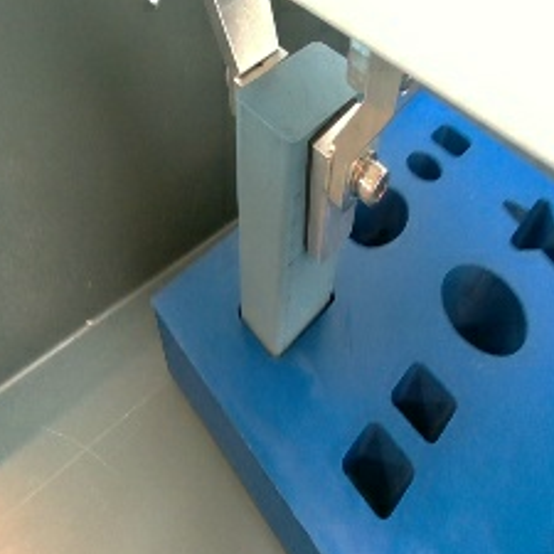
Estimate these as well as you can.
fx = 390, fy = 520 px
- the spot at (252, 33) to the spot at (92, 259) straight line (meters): 0.151
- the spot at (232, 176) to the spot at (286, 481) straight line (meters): 0.172
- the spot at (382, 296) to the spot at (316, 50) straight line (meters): 0.096
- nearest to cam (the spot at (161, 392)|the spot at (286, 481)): spot at (286, 481)
